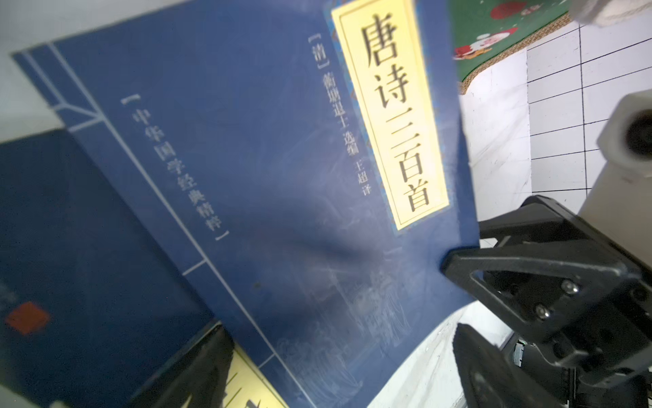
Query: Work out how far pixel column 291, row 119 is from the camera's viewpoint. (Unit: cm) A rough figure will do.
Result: About 8 cm
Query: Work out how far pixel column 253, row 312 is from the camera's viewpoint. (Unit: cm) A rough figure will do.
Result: About 9 cm
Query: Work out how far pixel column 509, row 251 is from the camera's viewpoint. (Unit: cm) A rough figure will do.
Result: About 13 cm
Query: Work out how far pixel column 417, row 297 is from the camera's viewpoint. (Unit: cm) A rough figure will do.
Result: About 14 cm
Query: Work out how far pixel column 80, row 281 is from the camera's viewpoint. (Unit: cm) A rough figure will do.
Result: About 7 cm
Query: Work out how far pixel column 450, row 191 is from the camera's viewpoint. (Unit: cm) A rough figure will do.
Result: About 12 cm
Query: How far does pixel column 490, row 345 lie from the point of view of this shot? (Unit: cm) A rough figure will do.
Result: About 8 cm
